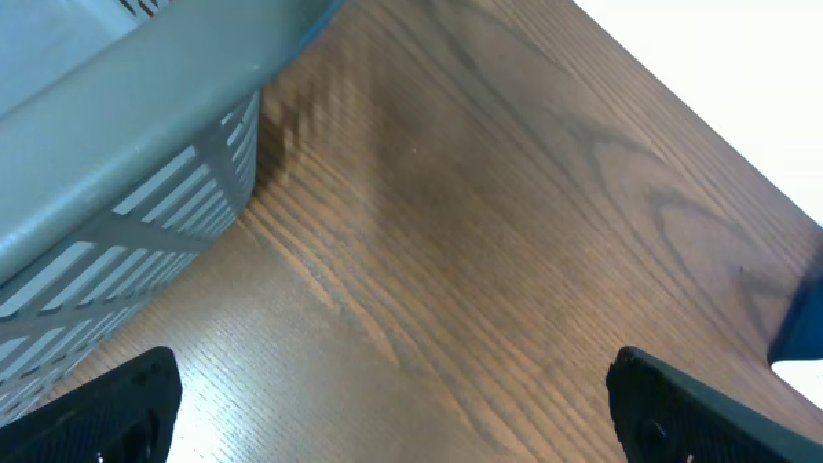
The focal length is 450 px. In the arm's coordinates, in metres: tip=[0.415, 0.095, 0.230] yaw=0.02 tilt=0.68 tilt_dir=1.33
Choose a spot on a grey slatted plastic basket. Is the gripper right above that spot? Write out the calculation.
Grey slatted plastic basket: pixel (101, 143)
Spot straight below the gripper: (319, 324)
Error right in the image ≈ -0.055 m
Error up in the image ≈ 0.042 m
Image right, in the arm's axes = (cos(yaw), sin(yaw)) = (cos(0.02), sin(0.02)) = (1.000, 0.020)
Image up, in the arm's axes = (-sin(yaw), cos(yaw)) = (-0.020, 1.000)
Move = error right * image right + error up * image up = -0.055 * (1.000, 0.020) + 0.042 * (-0.020, 1.000) = (-0.056, 0.041) m
Goal = tip + move = (0.415, 0.095) + (-0.056, 0.041) = (0.359, 0.136) m
Length of the move = sqrt((-0.056)^2 + 0.041^2) = 0.069 m
Lined up (within 0.02 m)? 0.069 >= 0.02, so no
